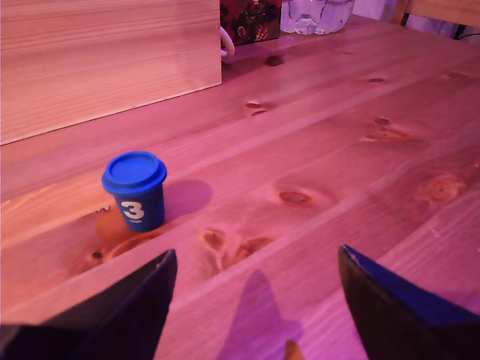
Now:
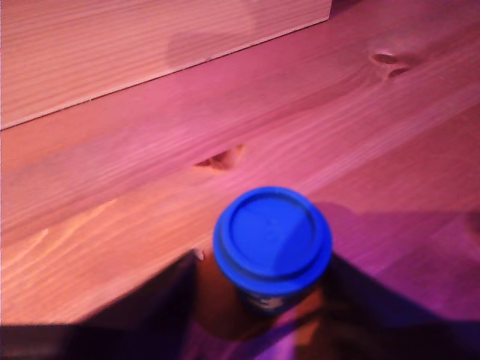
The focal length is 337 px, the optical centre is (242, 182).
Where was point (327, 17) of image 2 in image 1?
[220, 82]
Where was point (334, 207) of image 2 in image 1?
[197, 181]
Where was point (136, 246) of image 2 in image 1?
[67, 205]
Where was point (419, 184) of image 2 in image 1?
[252, 168]
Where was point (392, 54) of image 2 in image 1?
[257, 103]
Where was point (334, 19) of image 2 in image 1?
[225, 84]
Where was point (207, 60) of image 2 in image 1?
[132, 108]
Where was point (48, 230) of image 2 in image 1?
[10, 200]
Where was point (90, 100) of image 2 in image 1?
[46, 133]
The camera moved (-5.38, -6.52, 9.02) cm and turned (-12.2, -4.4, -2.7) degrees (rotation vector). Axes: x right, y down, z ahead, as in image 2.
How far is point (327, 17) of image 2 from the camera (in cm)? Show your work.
Same point in image 1: (220, 82)
Lens distortion: small
Without the rotation = (220, 82) rotated by (12.2, 4.4, 2.7) degrees = (252, -3)
Shift in x = 252 − 327 = -75 px
Pixels from centre = 252 − 242 = 10 px
Depth = (focal length × move right − pixels from centre × move ahead) ÷ shift = (337 × (-5.38) − 10 × 9.02) ÷ (-75) = (-1813.06 − 90.2) ÷ (-75) = -1903.26 ÷ (-75) = 25.4 cm
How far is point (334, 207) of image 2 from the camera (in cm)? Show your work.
Same point in image 1: (197, 181)
Lens distortion: small
Without the rotation = (197, 181) rotated by (12.2, 4.4, 2.7) degrees = (224, 107)
Shift in x = 224 − 334 = -110 px
Pixels from centre = 224 − 242 = -18 px
Depth = (focal length × move right − pixels from centre × move ahead) ÷ shift = (337 × (-5.38) − (-18) × 9.02) ÷ (-110) = (-1813.06 − (-162.36)) ÷ (-110) = -1650.7 ÷ (-110) = 15.0 cm
